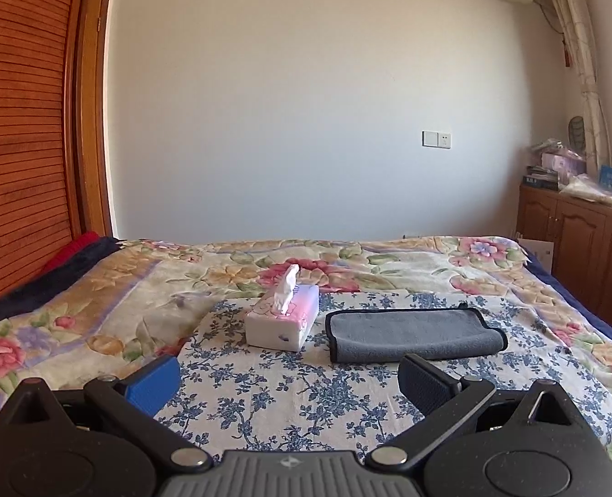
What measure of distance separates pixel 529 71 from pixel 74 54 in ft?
7.513

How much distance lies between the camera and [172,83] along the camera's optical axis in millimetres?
1647

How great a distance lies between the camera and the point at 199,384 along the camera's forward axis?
41.3 cm

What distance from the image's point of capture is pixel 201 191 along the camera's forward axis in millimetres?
1825

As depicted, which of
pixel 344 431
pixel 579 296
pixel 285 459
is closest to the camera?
pixel 285 459

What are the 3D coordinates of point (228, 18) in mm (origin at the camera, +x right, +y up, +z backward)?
(-412, 1297, -1544)

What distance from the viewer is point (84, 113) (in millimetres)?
1477

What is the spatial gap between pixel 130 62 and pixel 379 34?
142.5 centimetres

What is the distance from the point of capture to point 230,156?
177.0 cm

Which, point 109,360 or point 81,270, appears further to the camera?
point 81,270

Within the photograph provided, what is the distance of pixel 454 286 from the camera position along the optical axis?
79.8cm

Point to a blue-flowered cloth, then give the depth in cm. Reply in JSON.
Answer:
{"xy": [288, 387], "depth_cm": 41.4}

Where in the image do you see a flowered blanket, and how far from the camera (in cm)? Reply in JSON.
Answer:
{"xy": [60, 309], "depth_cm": 56.4}

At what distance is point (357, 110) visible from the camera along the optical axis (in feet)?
5.556

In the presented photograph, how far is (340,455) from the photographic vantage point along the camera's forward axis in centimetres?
5.8

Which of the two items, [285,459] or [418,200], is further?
[418,200]

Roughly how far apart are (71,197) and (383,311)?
920 millimetres

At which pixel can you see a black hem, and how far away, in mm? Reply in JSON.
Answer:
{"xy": [328, 327], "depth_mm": 558}

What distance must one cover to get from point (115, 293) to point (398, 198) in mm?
1516

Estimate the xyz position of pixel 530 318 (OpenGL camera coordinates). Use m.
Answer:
(0.455, -0.129, -0.565)
